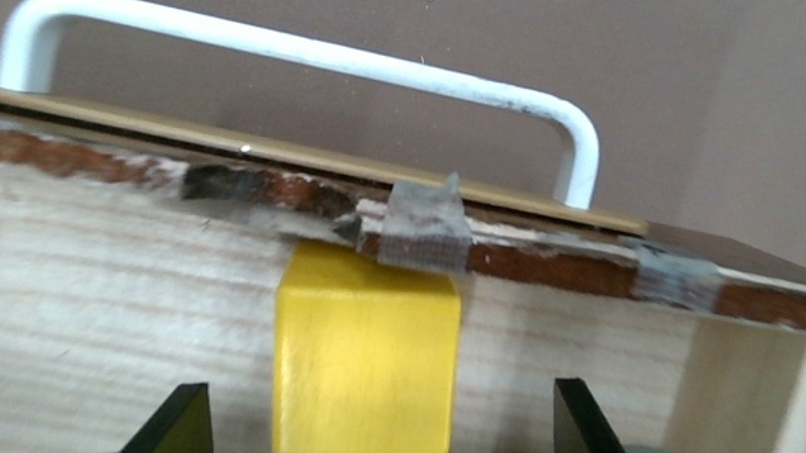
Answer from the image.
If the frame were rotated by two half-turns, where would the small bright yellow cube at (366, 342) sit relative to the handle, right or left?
right
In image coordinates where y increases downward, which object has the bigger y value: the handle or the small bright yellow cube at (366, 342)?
the small bright yellow cube
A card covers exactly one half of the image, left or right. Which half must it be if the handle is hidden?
left
